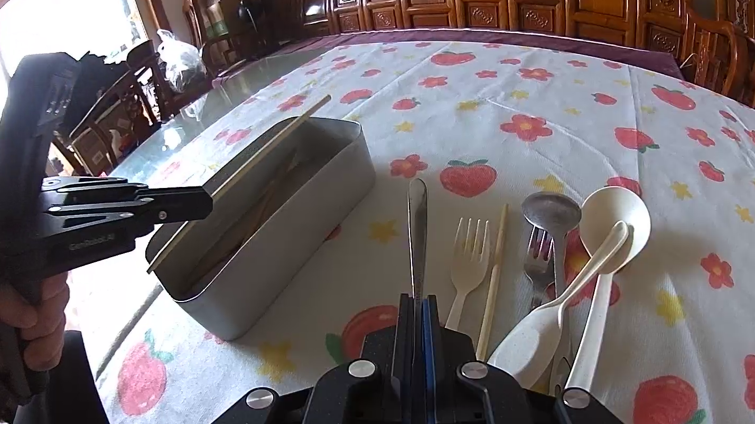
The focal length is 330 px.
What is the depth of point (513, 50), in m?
0.523
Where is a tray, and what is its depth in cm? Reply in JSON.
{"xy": [313, 233], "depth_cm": 24.3}
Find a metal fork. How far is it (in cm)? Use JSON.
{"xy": [538, 260], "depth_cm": 21.0}
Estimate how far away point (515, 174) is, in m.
0.278
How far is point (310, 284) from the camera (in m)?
0.229
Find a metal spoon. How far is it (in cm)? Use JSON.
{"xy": [417, 238], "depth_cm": 15.2}
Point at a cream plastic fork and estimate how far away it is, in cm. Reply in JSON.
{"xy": [468, 260], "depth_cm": 22.3}
